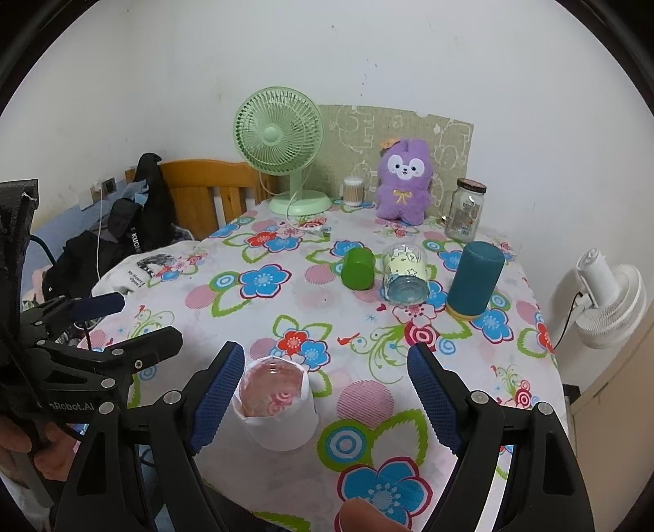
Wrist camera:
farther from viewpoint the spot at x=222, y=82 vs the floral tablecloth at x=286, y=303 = spot at x=222, y=82
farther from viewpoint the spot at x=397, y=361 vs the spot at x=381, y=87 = spot at x=381, y=87
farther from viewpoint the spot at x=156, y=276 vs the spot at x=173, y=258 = spot at x=173, y=258
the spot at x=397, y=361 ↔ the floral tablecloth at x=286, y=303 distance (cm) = 17.3
